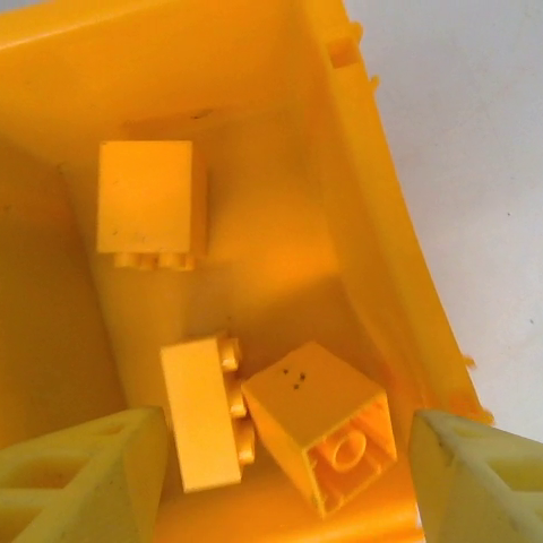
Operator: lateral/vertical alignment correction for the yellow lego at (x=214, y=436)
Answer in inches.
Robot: 1.0 inches to the left; 1.6 inches down
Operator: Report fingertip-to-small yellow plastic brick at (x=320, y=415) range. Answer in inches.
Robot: 1.6 inches
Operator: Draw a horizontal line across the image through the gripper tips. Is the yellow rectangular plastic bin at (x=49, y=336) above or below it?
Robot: above
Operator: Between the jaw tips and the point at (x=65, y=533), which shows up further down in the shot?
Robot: the point at (x=65, y=533)
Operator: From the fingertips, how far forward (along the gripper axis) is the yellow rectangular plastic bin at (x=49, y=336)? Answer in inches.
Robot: 1.7 inches
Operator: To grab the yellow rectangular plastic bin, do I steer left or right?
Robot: left
